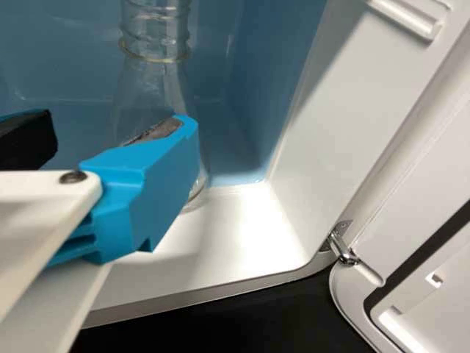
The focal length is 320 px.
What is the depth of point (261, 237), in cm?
23.1
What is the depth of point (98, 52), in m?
0.27
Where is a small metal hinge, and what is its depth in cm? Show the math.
Position in the image: (345, 254)
Edges: (337, 223), (345, 264)
Span in the image = √((345 - 337)² + (264 - 223)²) = 42 px
Real span ≈ 2.5 cm
Depth = focal length × real span / span in the image = 320 × 2.5 / 42 = 19.0 cm
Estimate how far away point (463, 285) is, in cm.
15.8
